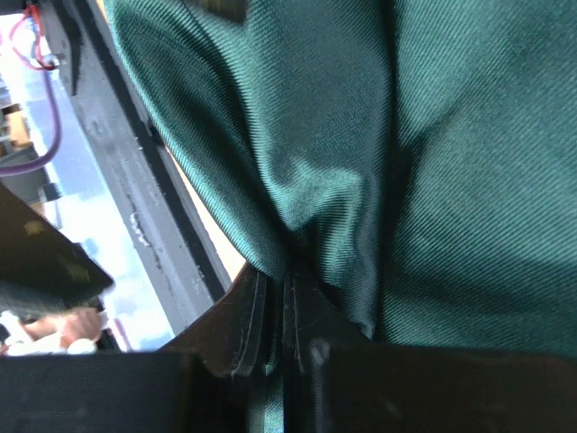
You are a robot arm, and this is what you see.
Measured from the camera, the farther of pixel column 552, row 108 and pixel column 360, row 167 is pixel column 360, row 167.
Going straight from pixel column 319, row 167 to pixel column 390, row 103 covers 0.8 in.
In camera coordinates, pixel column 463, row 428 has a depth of 1.2 in.
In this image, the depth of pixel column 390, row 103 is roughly 4.1 in.
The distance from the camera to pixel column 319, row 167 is 4.2 in.
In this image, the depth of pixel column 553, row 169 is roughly 3.1 in.
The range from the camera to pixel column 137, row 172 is 11.8 in.
